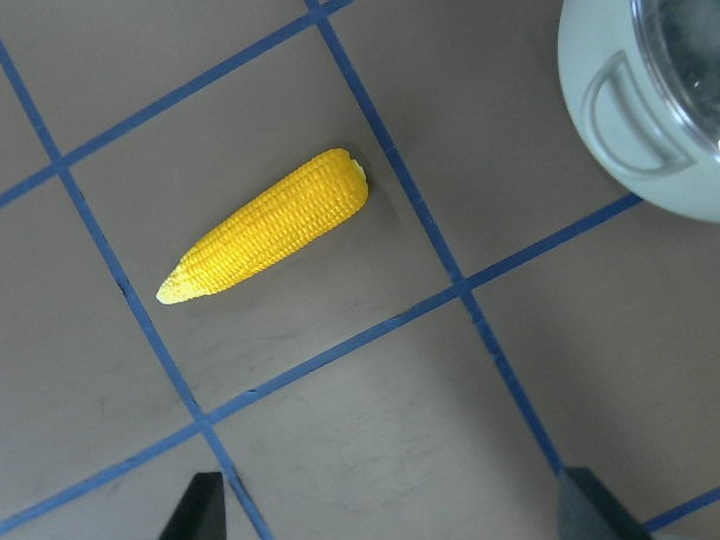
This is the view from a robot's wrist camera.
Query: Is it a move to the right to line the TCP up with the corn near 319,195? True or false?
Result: False
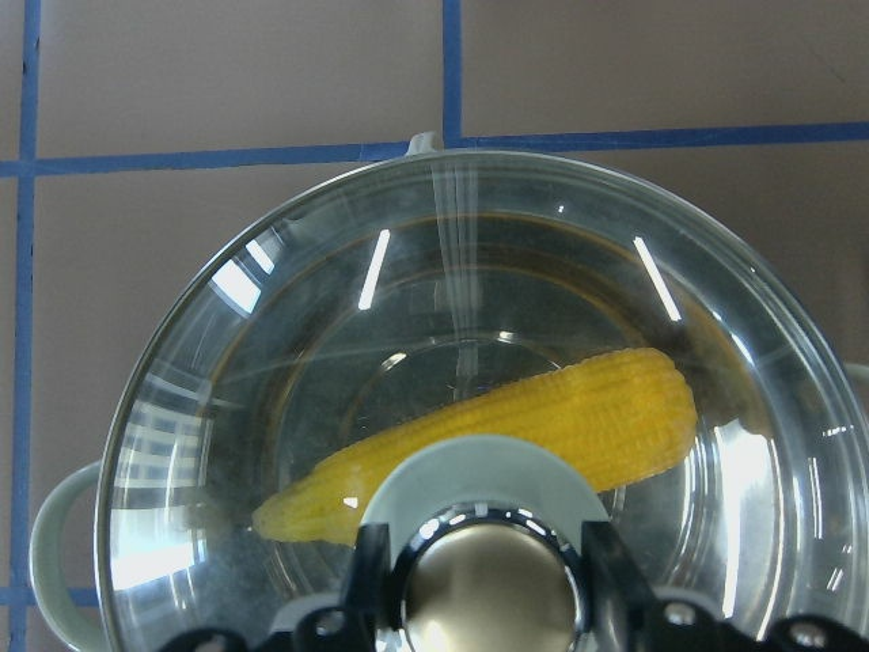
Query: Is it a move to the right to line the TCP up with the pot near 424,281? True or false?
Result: False
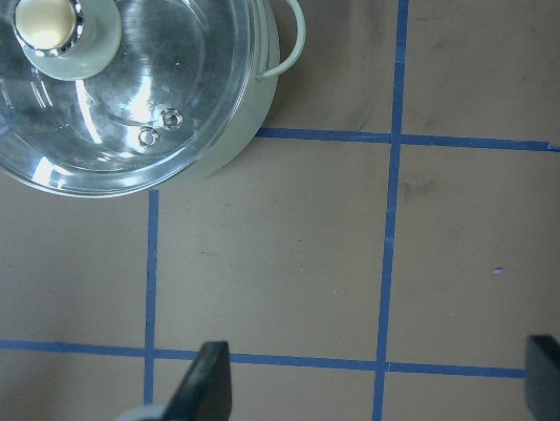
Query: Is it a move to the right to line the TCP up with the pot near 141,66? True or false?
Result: False
